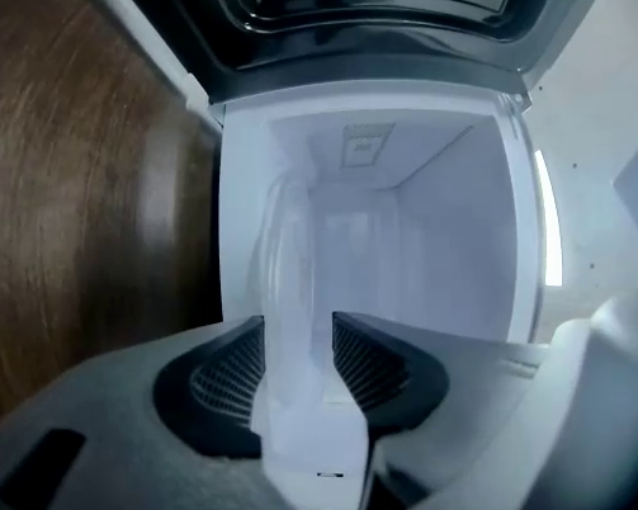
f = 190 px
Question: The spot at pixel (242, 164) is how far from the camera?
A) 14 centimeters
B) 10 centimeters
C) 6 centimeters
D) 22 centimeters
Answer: B

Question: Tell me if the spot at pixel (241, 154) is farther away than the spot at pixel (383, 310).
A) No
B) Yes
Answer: A

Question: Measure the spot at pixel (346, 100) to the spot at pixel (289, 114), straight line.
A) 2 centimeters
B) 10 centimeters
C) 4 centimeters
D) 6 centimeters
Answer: C

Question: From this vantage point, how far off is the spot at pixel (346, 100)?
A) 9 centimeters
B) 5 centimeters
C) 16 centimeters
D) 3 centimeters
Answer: A

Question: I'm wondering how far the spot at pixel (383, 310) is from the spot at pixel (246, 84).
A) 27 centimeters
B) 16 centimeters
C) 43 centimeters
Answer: A

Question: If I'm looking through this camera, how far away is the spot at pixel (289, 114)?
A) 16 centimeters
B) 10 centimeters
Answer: B

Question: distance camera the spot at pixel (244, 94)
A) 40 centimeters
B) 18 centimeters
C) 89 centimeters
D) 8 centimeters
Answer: D

